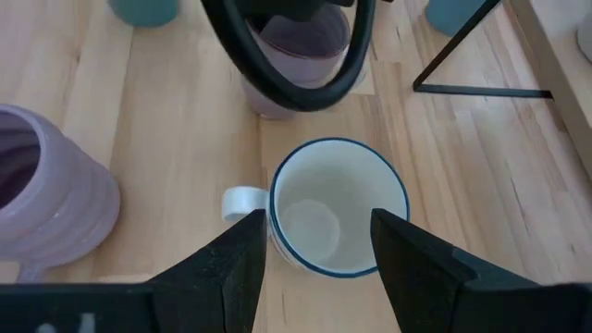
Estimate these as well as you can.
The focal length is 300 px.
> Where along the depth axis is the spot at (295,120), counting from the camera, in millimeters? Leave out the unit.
319
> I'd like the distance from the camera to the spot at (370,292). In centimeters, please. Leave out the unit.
26.4
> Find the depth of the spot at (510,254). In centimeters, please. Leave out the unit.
30.0
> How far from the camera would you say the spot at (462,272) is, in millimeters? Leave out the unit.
62
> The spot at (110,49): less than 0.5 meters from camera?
Yes
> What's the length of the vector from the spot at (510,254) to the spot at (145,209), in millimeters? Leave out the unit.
353
